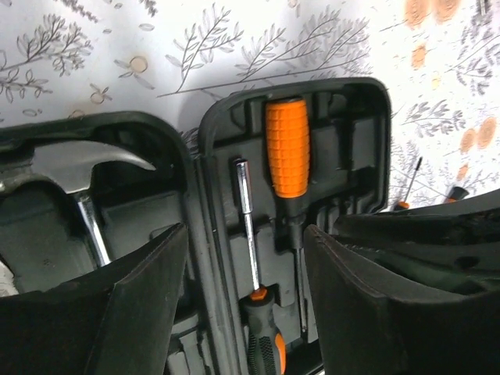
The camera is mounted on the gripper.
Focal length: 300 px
Query: A curtain drawn sideways across the camera's view hides the hammer at (66, 163) sooner than the orange-handled screwdriver at (287, 126). Was it drawn from the right or left?
[A] right
[B] left
Result: B
Query: If the robot grabbed the hammer at (66, 163) when it meant to grab the orange-handled screwdriver at (287, 126), did it err to the right or left?
[A] left
[B] right
Result: A
